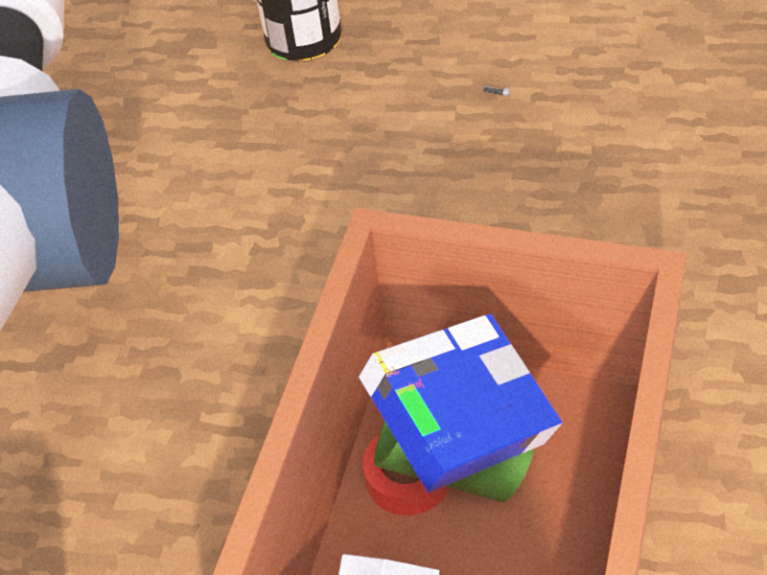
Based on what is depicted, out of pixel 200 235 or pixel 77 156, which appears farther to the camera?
pixel 200 235

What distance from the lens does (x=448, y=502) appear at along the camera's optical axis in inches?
30.22

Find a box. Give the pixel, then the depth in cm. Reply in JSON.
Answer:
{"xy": [459, 401], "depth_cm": 67.9}

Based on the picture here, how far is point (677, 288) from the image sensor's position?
0.71 m

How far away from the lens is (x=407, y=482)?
0.78 m

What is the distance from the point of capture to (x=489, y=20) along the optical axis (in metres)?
1.07

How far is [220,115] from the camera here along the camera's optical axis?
1022 millimetres

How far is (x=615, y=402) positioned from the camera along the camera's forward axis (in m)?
0.80

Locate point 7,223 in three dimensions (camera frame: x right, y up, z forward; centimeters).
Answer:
(-17.8, 3.0, 59.5)

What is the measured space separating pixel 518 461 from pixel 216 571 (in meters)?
0.19

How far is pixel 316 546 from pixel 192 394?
15.3 cm

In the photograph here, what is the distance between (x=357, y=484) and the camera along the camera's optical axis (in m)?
0.78

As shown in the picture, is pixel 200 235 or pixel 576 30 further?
pixel 576 30

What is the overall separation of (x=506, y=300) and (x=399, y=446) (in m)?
0.13

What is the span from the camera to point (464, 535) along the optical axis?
29.61 inches

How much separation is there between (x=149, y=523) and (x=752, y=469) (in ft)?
1.22

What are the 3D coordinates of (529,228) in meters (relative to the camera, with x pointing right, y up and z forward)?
(0.106, 0.043, 0.912)

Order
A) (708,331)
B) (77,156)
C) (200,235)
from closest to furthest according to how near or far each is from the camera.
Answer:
1. (77,156)
2. (708,331)
3. (200,235)
